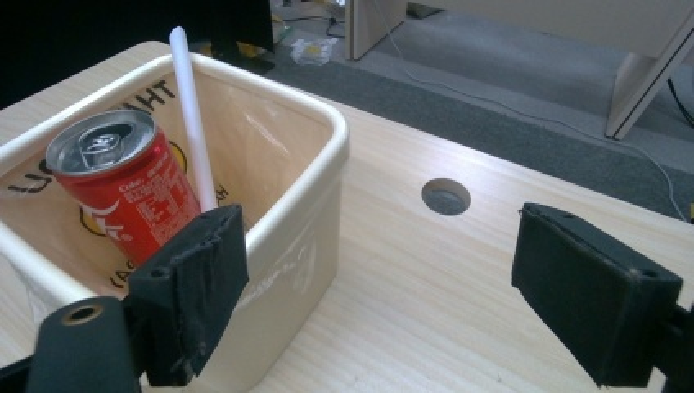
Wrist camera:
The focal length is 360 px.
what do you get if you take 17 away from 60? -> you get 43.
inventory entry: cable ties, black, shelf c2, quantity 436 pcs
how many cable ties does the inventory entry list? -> it lists 436 pcs of cable ties.
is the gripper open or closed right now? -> it's open, with a wide gap between the two fingers.
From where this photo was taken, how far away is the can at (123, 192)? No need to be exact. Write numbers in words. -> Eighteen centimetres
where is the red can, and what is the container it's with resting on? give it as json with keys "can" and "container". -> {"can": "in the cream bin", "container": "on the light wood table"}
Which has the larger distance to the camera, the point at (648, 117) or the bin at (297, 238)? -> The point at (648, 117)
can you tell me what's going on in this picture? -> a robot gripper's two black fingers are over a light wood table, beside a cream bin holding a red soda can and a white straw-like stick.
